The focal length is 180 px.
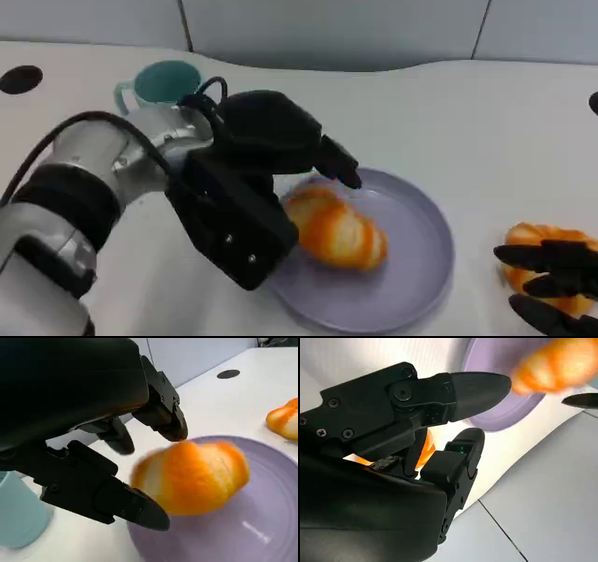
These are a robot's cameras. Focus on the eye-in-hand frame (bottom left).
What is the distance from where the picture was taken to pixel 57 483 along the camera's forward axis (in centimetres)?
8.4

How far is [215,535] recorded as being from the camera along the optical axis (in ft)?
0.634

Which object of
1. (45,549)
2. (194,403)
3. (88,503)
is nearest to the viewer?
(88,503)

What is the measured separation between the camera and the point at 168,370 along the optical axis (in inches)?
19.17

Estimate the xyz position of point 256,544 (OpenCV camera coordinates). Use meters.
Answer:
(0.101, 0.090, 0.174)

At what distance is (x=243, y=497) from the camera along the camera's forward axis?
21.5cm

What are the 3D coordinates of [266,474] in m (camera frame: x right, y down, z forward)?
(0.142, 0.030, 0.224)

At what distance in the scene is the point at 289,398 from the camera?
1.110 ft

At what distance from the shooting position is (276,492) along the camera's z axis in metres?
0.205

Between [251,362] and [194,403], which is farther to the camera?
[251,362]

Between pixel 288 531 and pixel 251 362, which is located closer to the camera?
pixel 288 531

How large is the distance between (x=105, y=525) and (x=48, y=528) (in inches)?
3.77

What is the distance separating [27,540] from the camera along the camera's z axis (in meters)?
0.252

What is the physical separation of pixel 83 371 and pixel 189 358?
1.685 ft

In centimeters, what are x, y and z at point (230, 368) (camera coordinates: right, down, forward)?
(22.8, -23.9, 52.6)

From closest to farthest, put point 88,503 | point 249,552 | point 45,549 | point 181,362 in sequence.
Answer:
point 88,503, point 249,552, point 45,549, point 181,362

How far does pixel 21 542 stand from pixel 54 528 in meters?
0.042

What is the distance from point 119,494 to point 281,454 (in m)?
0.213

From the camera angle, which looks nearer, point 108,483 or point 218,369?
point 108,483

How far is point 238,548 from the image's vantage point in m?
0.177

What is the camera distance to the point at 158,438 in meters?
0.366

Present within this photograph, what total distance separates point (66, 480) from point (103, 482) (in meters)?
0.018

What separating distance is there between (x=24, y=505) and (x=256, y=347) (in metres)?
0.766
